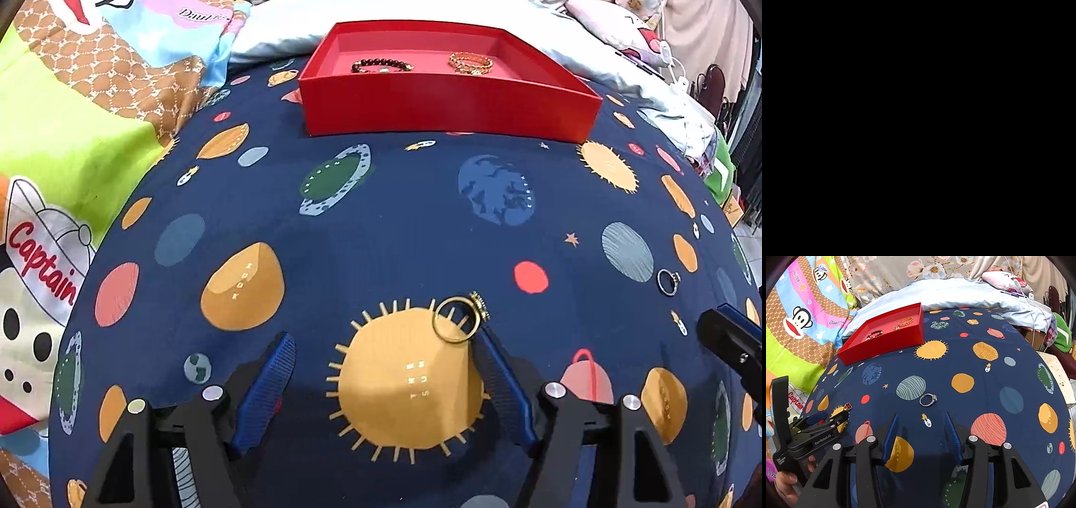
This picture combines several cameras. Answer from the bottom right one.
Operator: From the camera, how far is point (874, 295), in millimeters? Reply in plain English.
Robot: Seen from the camera, point (874, 295) lies at a depth of 913 mm.
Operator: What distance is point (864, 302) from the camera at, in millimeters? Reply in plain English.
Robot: In camera coordinates, point (864, 302) has a depth of 928 mm.
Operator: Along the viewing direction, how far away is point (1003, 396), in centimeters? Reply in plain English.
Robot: Point (1003, 396) sits 13.9 cm from the camera.
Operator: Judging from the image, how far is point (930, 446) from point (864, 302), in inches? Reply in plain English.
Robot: The distance of point (930, 446) from point (864, 302) is about 54.5 in.
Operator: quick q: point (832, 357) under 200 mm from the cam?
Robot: No.
